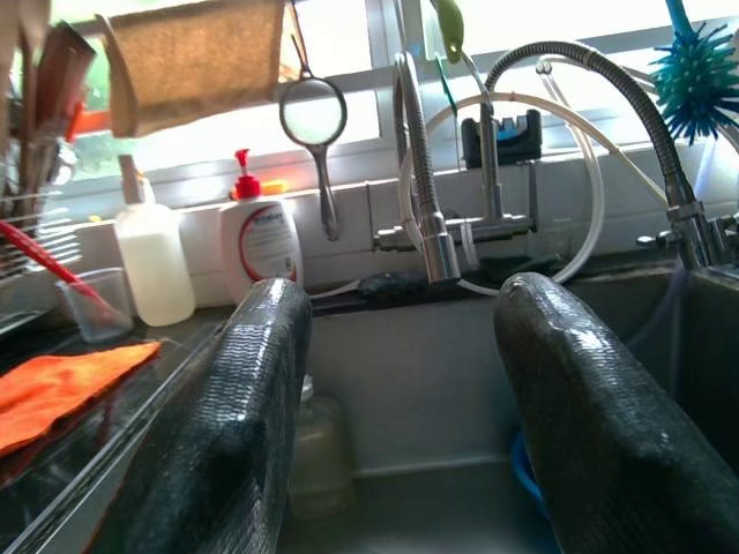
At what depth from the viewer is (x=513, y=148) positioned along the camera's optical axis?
55.0cm

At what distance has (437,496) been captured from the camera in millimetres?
507

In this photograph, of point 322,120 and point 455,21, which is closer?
point 455,21

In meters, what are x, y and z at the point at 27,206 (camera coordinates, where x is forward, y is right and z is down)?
(0.478, -0.359, -0.067)

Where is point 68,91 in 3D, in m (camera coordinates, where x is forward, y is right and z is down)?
(0.493, -0.326, -0.190)

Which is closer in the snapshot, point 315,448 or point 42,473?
point 42,473

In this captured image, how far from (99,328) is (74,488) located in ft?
0.92

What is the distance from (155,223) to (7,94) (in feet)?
0.58

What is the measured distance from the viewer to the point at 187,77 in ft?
1.70

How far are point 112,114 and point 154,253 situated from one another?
0.16m

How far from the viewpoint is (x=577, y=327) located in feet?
0.24

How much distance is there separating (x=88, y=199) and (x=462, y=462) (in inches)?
22.81

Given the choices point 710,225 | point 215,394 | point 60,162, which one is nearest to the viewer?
point 215,394

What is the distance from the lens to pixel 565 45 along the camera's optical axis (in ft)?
1.32

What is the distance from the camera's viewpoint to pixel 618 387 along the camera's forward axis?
2.44 inches

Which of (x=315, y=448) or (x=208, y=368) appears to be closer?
(x=208, y=368)

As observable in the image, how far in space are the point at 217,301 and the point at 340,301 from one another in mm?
161

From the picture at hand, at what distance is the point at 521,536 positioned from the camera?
1.448ft

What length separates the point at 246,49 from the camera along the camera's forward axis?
512mm

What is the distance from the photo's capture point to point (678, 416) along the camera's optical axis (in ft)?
0.20

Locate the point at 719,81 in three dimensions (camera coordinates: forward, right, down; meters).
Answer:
(0.354, 0.258, -0.143)

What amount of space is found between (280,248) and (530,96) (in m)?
0.31

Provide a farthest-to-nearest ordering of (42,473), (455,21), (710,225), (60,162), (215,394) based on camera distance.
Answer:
(60,162) → (455,21) → (710,225) → (42,473) → (215,394)
